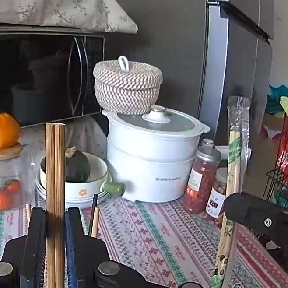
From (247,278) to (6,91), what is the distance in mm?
667

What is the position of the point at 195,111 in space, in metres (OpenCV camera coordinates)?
(0.169, -0.102, 0.854)

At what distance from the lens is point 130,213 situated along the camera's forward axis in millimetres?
583

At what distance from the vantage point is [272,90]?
106.87 inches

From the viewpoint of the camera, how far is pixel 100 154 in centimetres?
89.9

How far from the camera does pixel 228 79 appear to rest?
2.643ft

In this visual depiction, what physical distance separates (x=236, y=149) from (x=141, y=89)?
43.7 cm

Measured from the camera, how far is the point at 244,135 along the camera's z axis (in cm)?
19.6

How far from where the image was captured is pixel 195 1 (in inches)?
29.61

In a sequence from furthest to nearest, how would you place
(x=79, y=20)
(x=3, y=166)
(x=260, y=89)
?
(x=260, y=89), (x=79, y=20), (x=3, y=166)

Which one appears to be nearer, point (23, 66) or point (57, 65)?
point (23, 66)

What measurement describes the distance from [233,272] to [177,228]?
162 millimetres

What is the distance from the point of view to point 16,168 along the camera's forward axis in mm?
521

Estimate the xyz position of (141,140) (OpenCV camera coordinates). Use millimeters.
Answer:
(-6, -8, 565)

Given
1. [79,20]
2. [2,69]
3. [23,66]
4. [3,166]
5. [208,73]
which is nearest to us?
[3,166]

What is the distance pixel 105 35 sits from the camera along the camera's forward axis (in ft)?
3.283

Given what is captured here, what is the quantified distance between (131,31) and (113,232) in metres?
0.573

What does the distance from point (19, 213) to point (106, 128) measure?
1.618ft

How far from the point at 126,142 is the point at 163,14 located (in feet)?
1.665

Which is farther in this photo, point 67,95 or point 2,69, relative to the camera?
point 67,95

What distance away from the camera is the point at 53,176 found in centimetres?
12.1

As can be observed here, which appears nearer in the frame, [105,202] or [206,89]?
[105,202]

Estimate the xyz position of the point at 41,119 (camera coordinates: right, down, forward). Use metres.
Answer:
(-0.275, -0.067, 0.691)
